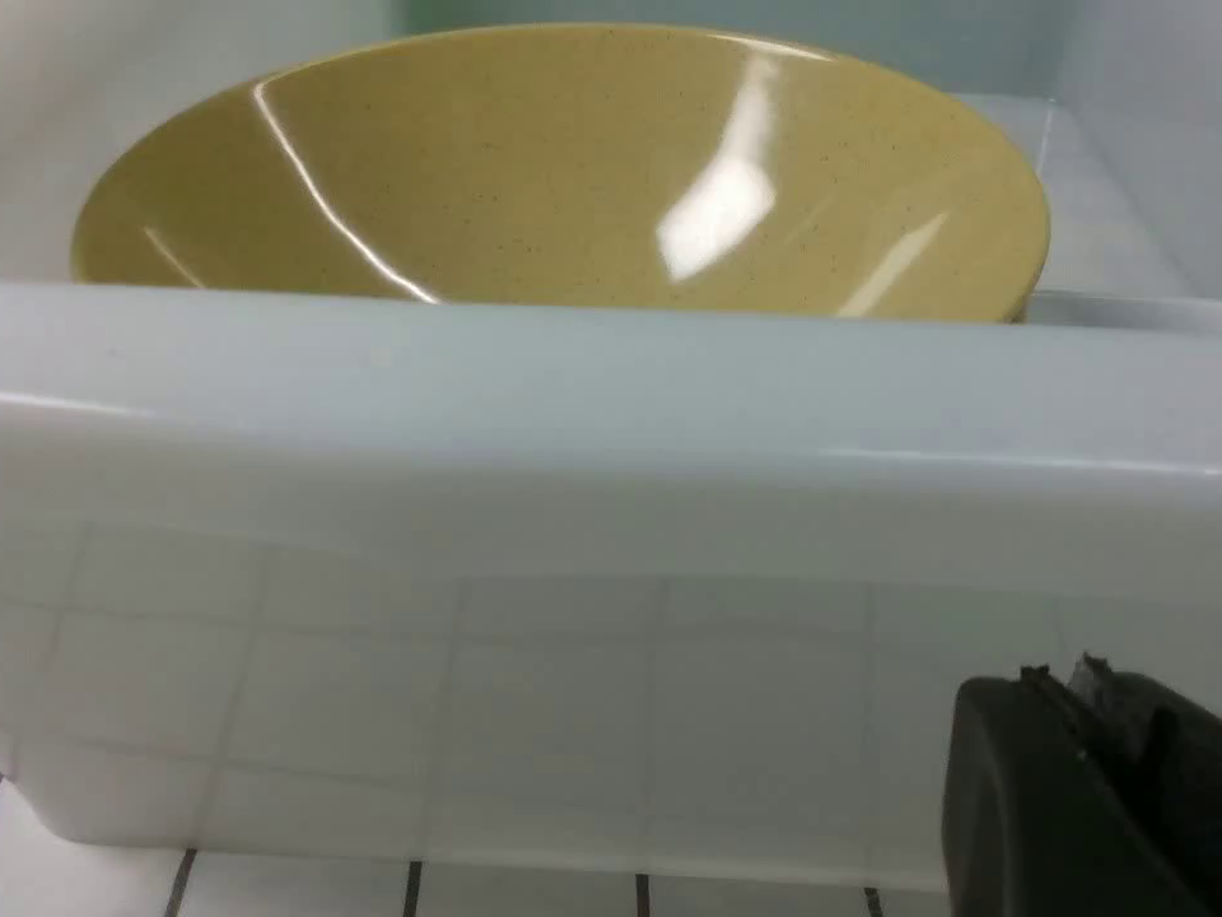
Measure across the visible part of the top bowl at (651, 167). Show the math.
True size ≈ 21.2 cm
Edge pixels: (131, 148), (1038, 182)
Size in pixels = √((1038 - 131)² + (182 - 148)²) = 908 px
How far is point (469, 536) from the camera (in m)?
0.122
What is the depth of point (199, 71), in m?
0.341
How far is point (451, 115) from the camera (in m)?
0.345
